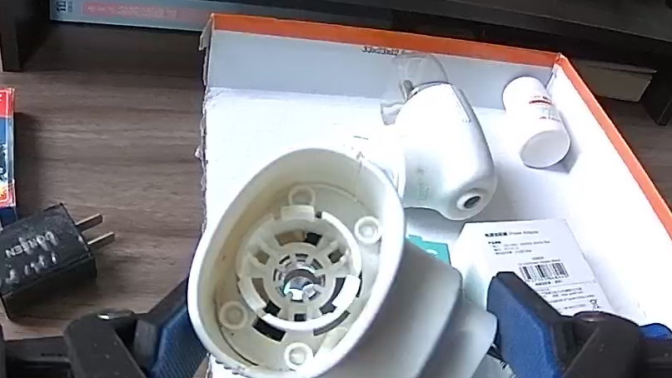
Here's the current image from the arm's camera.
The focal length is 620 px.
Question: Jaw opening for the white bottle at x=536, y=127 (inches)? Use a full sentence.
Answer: The real width of the white bottle at x=536, y=127 is roughly 1.3 in.

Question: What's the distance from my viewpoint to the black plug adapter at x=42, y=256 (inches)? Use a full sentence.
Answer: Relative to the camera, the black plug adapter at x=42, y=256 sits at a depth of 8.8 in.

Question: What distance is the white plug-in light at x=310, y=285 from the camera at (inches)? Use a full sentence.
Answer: The camera is separated from the white plug-in light at x=310, y=285 by 5.0 in.

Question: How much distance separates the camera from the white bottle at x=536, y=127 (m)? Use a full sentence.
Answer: The estimated depth of the white bottle at x=536, y=127 from the camera is 0.357 m.

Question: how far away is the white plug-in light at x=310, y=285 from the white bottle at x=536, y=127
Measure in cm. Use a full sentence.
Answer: The distance of the white bottle at x=536, y=127 from the white plug-in light at x=310, y=285 is about 26.2 cm.

